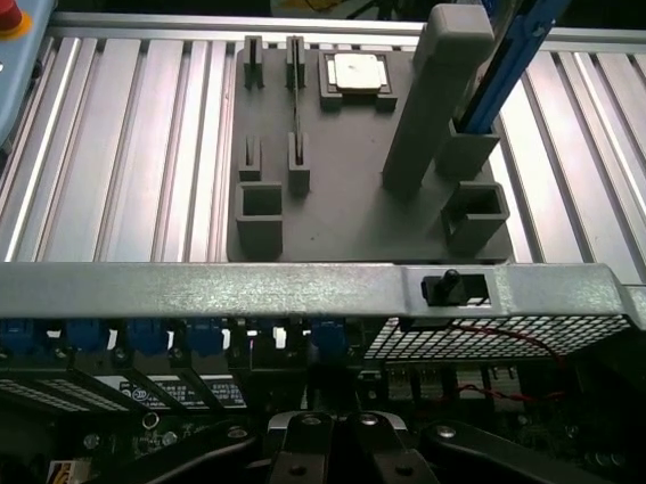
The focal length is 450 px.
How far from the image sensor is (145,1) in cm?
114.0

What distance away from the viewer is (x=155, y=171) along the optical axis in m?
0.348

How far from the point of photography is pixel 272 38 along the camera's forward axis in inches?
16.95

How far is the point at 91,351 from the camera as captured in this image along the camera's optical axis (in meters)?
0.150

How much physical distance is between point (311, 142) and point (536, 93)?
224 millimetres

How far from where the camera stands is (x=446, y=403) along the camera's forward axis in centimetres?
25.2

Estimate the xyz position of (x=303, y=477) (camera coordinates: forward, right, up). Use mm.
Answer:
(80, -4, -43)

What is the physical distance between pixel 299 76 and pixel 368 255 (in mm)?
171

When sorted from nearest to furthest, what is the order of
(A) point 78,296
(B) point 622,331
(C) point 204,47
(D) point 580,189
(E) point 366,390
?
(A) point 78,296
(B) point 622,331
(E) point 366,390
(D) point 580,189
(C) point 204,47

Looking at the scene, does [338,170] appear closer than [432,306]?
No

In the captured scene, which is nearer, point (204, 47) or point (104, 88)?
point (104, 88)

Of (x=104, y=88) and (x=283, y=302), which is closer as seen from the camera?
(x=283, y=302)

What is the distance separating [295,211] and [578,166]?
24.5 cm

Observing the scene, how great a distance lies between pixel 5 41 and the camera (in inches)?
13.95

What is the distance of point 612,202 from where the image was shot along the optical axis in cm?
37.0

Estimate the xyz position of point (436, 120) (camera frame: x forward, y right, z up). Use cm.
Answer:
(28.3, 7.1, 7.6)

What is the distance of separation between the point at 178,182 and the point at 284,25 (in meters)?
0.206

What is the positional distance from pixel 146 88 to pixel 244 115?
3.79 inches

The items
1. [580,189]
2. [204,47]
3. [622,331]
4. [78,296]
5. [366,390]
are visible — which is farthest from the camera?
[204,47]

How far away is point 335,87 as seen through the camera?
1.247ft

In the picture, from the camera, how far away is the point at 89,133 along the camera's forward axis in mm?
360

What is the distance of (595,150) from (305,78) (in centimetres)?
26.1

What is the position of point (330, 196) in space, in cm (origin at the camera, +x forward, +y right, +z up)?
(34.3, 0.6, 3.5)
